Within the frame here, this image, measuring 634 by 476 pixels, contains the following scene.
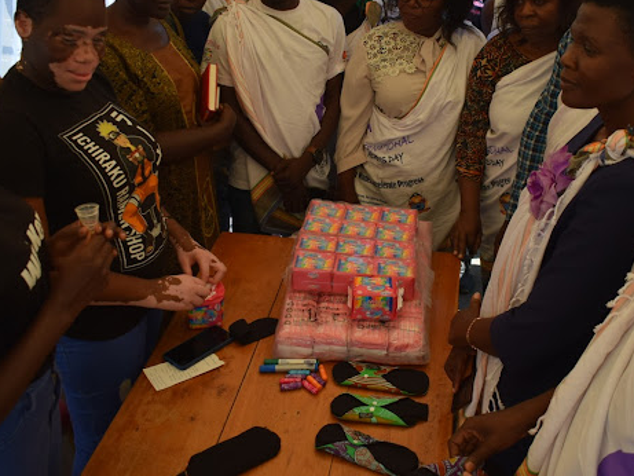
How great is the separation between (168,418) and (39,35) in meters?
0.95

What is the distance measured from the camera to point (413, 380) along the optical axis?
5.81 feet

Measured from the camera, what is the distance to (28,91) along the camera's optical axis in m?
1.59

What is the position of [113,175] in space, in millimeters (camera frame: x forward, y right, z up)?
(1680, -492, 154)

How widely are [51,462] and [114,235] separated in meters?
0.56

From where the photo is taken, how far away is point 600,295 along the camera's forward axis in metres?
1.24

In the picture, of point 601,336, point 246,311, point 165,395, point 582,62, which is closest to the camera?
point 601,336

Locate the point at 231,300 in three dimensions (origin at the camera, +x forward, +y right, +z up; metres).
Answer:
(2.13, -0.26, -0.19)

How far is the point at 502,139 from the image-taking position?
2490 millimetres

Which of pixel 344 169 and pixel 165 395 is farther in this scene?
pixel 344 169

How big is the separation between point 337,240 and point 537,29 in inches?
41.0

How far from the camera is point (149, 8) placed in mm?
2244

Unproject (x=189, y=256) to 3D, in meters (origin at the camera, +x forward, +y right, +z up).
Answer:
(2.00, -0.37, -0.05)

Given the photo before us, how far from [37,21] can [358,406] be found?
1.19m

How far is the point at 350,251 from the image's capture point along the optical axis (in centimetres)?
206

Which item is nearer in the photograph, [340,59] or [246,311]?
[246,311]

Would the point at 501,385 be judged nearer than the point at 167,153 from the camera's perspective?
Yes

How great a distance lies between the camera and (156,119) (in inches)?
89.9

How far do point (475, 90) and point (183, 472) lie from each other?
1.72 m

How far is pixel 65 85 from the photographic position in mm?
1631

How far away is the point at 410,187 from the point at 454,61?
0.54m

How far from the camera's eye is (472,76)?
2509 millimetres

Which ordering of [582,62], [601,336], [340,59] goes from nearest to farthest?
[601,336], [582,62], [340,59]
